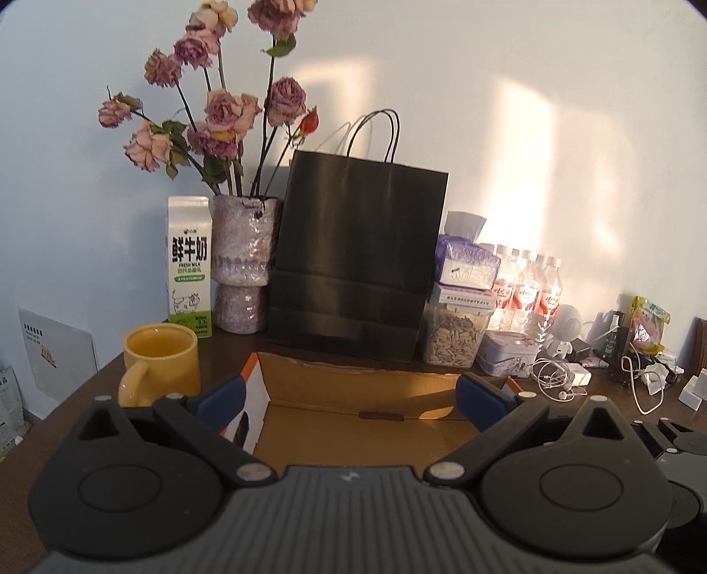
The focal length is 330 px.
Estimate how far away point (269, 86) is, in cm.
37.5
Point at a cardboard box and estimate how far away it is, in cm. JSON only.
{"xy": [310, 413], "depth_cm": 38.5}
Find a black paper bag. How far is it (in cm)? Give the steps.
Location: (354, 258)
Edge pixels: (340, 353), (370, 160)
Size in pixels = sqrt((370 - 340)^2 + (353 - 160)^2) = 195 px
True size ≈ 32.6 cm
Depth = focal length * true size / size in pixels = 330 * 32.6 / 195 = 55.2 cm
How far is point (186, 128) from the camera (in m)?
0.468
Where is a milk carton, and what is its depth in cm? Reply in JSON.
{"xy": [188, 214], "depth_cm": 46.0}
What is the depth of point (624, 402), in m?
0.470
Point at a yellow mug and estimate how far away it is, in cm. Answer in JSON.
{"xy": [158, 361], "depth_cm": 30.5}
